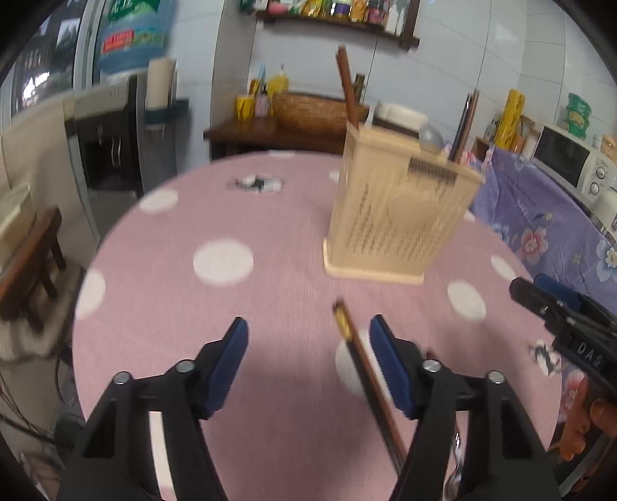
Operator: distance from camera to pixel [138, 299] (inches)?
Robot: Maybe 7.7 inches.
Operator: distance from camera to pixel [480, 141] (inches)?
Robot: Maybe 37.4 inches.
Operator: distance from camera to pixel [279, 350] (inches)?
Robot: Maybe 7.6 inches.
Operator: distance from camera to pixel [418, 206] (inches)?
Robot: Maybe 8.0 inches.
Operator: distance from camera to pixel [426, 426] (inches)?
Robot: Maybe 1.8 inches.
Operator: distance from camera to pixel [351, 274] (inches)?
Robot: Maybe 10.6 inches.
